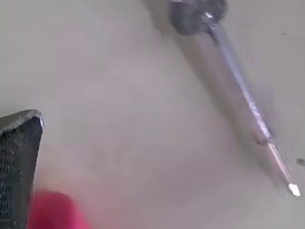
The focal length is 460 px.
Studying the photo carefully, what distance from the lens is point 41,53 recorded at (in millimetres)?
101

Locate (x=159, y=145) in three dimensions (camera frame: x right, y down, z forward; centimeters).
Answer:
(0.2, 0.8, 11.8)

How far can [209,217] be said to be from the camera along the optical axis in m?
0.13

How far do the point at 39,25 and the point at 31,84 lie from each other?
0.01m

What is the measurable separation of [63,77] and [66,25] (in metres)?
0.01

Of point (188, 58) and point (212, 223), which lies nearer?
point (188, 58)

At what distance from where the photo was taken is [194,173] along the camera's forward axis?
12.4 cm

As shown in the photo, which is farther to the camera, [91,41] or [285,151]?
[285,151]

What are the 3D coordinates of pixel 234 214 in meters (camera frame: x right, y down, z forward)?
(0.023, 0.028, 0.133)

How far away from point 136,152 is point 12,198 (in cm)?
4.0

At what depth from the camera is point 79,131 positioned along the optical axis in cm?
11.2

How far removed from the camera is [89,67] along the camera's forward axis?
0.343 ft

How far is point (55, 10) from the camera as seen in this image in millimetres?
97

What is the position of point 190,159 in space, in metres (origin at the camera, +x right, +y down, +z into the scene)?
(0.010, 0.012, 0.122)

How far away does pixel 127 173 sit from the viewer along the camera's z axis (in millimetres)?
120

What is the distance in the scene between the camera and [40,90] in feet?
0.34

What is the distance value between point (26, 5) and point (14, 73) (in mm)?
16

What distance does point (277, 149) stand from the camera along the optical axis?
0.12 meters

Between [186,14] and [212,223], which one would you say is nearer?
[186,14]

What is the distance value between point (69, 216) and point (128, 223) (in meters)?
0.02
